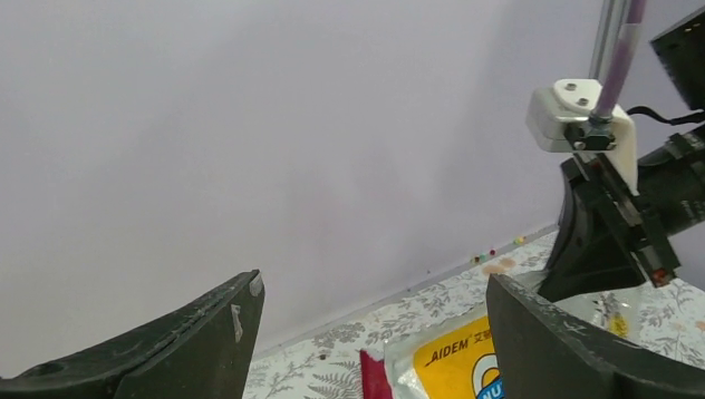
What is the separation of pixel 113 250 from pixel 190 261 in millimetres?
87

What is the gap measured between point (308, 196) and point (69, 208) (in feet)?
0.886

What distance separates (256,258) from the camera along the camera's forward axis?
2.096 feet

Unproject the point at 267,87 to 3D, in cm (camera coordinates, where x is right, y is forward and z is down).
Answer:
(-9.6, 55.6, -12.6)

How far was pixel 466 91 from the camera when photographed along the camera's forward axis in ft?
2.353

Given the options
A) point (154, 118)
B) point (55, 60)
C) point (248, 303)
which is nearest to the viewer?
point (248, 303)

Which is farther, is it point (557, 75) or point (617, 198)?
point (557, 75)

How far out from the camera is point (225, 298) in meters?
0.119

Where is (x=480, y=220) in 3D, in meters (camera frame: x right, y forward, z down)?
(0.231, 0.852, 0.038)

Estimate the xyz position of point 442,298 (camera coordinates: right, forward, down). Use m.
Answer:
(0.148, 0.776, 0.163)

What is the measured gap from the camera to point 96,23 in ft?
1.488

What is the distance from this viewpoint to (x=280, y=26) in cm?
53.9

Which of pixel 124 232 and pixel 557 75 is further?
pixel 557 75

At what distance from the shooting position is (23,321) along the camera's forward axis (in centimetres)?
51.6

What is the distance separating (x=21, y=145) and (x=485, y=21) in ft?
1.902

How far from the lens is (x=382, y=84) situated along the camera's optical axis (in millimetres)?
634

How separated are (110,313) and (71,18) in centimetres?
31.8

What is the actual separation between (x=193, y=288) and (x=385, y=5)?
1.386ft

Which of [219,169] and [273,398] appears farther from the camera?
[273,398]

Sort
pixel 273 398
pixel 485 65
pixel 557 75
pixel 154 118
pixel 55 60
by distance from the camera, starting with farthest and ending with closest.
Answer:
pixel 557 75 → pixel 485 65 → pixel 273 398 → pixel 154 118 → pixel 55 60

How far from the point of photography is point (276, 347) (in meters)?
0.701

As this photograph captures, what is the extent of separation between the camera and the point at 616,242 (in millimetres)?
316

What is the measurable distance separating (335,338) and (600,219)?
486mm
